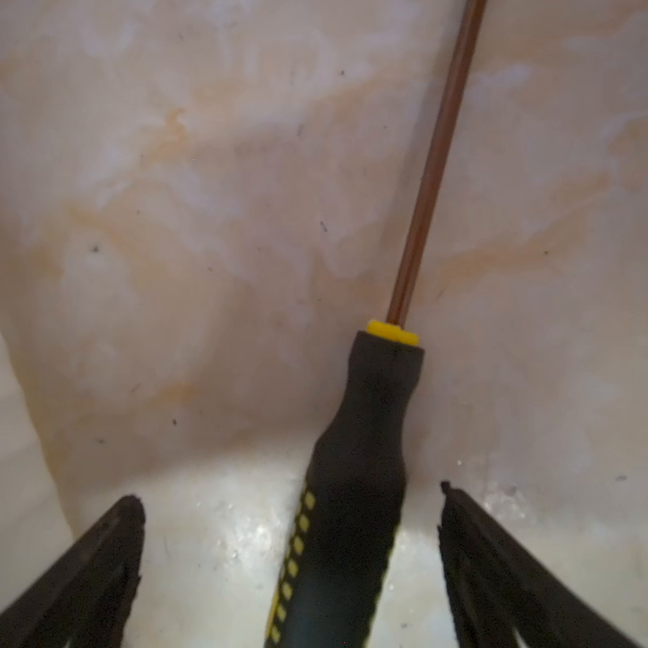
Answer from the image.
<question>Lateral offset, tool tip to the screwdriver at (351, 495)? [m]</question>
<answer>right: 0.016 metres</answer>
